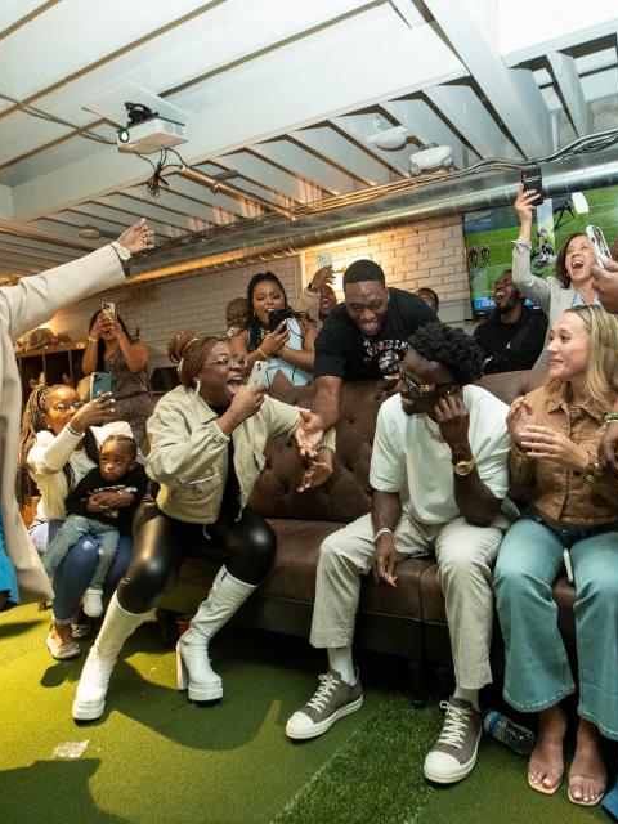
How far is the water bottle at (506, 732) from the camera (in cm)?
191.3
